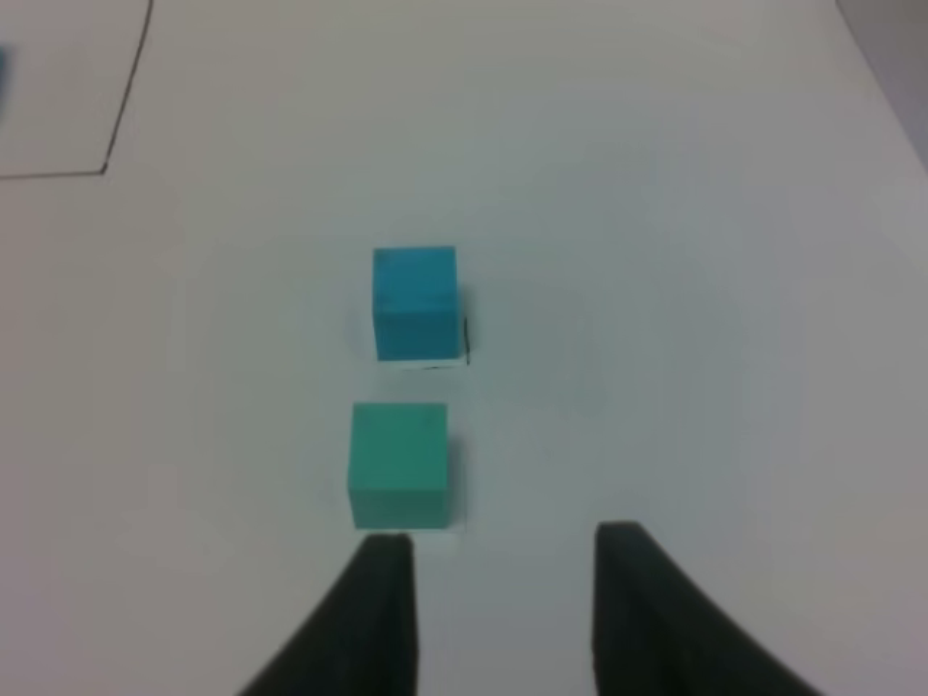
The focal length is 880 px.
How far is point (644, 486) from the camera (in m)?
0.400
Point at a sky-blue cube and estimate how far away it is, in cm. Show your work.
Pixel: (416, 305)
Opposite edges: (416, 248), (416, 360)
Size in pixels = 360 - 248 = 112 px
Actual size: about 5.5 cm
Distance = focal length * actual size / size in pixels = 880 * 5.5 / 112 = 43.2 cm
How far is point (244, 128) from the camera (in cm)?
54.7
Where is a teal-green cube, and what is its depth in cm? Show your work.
Pixel: (398, 467)
Opposite edges: (399, 403), (399, 528)
Size in pixels = 528 - 403 = 125 px
Actual size: about 5.4 cm
Distance = focal length * actual size / size in pixels = 880 * 5.4 / 125 = 38.0 cm
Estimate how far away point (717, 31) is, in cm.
62.5
